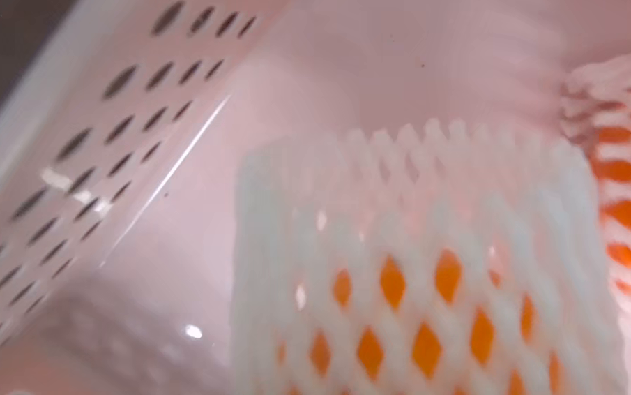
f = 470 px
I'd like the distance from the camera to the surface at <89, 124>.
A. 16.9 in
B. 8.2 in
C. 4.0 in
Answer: C
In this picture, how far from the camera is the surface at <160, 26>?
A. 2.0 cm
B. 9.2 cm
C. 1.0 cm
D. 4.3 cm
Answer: B
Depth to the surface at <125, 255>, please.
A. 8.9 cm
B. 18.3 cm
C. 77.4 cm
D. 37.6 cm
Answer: B
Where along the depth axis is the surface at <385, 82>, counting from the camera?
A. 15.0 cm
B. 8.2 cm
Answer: A
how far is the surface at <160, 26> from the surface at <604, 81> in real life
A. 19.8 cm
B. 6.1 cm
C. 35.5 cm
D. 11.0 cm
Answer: D
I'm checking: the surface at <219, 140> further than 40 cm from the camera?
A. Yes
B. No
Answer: B
